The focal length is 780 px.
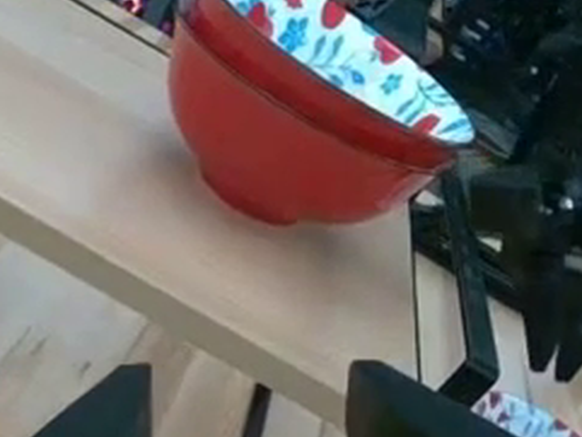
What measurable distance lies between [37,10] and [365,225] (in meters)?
0.181

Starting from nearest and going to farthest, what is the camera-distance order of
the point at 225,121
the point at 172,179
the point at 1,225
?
the point at 1,225 < the point at 225,121 < the point at 172,179

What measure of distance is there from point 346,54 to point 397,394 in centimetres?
26.5

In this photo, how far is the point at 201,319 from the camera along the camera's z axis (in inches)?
9.11

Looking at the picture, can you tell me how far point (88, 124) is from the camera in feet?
0.954

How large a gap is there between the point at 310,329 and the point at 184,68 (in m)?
0.097

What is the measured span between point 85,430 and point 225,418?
35.9 centimetres

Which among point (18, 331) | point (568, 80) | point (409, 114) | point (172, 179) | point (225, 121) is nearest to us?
point (225, 121)

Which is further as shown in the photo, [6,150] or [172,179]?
[172,179]

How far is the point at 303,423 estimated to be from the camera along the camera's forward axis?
0.461 meters

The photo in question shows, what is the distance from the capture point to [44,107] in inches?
11.17

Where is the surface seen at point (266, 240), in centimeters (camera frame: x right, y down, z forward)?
(-1.0, 0.8, 29.1)

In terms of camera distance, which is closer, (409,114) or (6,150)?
(6,150)

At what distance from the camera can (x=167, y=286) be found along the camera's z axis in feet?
0.763

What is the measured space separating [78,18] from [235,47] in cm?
16.3

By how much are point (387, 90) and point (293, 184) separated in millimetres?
87

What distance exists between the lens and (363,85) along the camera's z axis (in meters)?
0.337

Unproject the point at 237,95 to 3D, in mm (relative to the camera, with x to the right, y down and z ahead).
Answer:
(-18, -39, 253)

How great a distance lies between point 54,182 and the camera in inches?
9.63

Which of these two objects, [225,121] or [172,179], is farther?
[172,179]

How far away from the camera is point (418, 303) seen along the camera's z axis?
318 mm

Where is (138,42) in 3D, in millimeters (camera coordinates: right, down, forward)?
(-78, -89, 394)

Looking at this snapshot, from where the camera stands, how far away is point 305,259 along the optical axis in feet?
0.967
